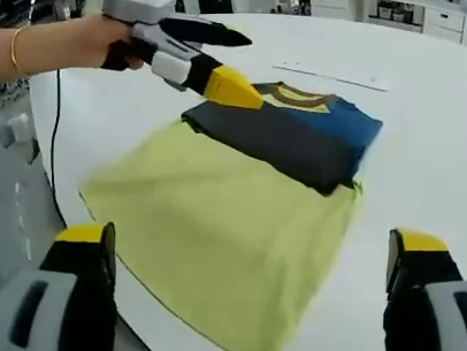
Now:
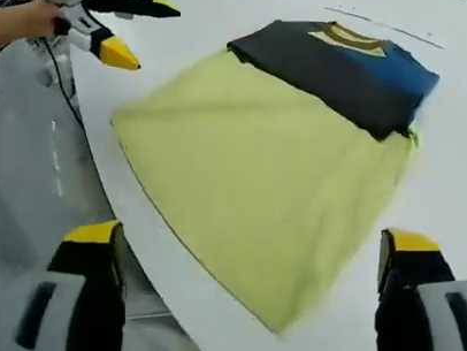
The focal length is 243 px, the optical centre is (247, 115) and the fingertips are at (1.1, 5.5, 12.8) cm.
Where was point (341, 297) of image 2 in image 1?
[310, 334]
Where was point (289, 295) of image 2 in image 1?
[263, 333]
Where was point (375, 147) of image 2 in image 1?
[322, 202]
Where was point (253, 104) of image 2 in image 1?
[209, 173]
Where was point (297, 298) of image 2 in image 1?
[270, 336]
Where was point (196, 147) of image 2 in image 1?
[161, 217]
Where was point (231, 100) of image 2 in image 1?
[188, 170]
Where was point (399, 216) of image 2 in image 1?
[352, 262]
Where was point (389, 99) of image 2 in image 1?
[333, 154]
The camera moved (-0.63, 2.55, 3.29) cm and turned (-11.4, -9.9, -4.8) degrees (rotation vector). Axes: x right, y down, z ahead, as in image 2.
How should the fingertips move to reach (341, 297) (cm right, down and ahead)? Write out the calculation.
Match in image 1: (310, 334)
Lens distortion: too large to triangulate
Depth by eye ≈ 13.7 cm
Right of the camera ≈ 7.2 cm
Down from the camera ≈ 13.9 cm
Offset = (right, down, depth) - fingertips = (7.2, 13.9, 13.7) - (1.1, 5.5, 12.8) = (6.1, 8.4, 0.9) cm
Between the fingers? no
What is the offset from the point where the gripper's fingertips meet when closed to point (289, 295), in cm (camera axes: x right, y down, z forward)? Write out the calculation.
Match in image 1: (263, 333)
Lens distortion: too large to triangulate
Depth by eye ≈ 14.6 cm
Right of the camera ≈ 3.2 cm
Down from the camera ≈ 13.7 cm
Offset = (right, down, depth) - fingertips = (3.2, 13.7, 14.6) - (1.1, 5.5, 12.8) = (2.1, 8.2, 1.8) cm
Between the fingers? no
